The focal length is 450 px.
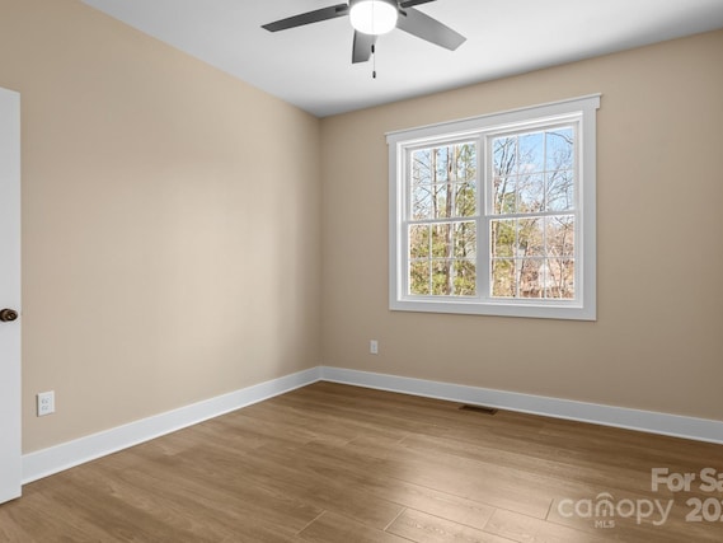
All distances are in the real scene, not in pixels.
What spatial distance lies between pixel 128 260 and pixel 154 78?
1270 mm

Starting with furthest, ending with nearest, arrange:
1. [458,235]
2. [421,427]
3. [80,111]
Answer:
[458,235] > [421,427] > [80,111]

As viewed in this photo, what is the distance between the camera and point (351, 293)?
4572mm

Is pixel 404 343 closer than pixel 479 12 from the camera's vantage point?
No

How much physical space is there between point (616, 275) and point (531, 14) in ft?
6.16

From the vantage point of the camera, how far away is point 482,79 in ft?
12.3

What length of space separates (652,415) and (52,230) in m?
4.02

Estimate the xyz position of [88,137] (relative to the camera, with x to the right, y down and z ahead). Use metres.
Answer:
(-1.66, -0.81, 2.80)

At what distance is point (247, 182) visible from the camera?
392 cm

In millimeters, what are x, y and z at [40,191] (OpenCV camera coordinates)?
(-1777, -443, 2558)

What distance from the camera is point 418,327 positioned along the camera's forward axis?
4.16 meters

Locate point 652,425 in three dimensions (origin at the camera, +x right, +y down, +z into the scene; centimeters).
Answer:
(204, 108, 310)

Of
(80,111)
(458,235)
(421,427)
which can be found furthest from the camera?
(458,235)

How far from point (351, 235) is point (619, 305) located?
97.1 inches

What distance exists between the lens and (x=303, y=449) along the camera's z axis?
9.48ft

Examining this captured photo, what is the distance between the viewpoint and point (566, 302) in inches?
138

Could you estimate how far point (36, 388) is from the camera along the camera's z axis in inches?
100

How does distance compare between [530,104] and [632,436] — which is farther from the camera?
[530,104]

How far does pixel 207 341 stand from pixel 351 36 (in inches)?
97.7

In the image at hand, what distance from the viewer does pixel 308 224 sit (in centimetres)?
461

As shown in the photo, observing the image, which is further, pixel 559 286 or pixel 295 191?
pixel 295 191

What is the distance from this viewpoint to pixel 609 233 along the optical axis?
3277 millimetres

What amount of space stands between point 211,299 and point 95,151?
1.31 metres
